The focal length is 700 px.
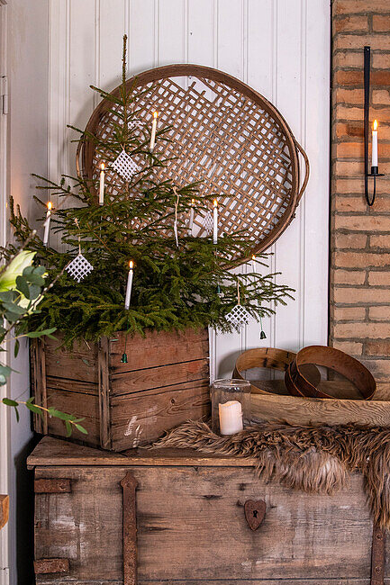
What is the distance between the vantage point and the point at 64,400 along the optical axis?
7.47ft

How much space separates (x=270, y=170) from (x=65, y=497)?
138 centimetres

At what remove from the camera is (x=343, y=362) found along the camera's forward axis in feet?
8.45

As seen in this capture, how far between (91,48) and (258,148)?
757 millimetres

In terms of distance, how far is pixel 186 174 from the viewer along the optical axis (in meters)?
2.64

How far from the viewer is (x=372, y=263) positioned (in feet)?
8.61

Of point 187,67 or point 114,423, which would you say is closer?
point 114,423

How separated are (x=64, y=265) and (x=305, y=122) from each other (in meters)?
1.12

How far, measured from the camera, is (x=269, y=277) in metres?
2.62

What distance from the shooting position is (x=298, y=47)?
2666 mm

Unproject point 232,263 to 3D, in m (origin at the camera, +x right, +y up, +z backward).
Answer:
(0.14, 0.11, -2.49)

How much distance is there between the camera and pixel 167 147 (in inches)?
104

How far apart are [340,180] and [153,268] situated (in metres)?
0.85

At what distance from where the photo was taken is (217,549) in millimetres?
2158

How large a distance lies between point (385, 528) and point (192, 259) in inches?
40.7

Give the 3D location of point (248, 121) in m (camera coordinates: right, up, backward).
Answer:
(0.20, 0.65, -2.63)

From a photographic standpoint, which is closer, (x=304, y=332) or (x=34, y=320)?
(x=34, y=320)

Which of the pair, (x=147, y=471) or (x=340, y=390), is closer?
(x=147, y=471)

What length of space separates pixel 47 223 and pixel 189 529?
102cm

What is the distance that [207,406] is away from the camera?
2.42 metres

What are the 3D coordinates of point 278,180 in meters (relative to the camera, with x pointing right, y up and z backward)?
(0.32, 0.43, -2.66)
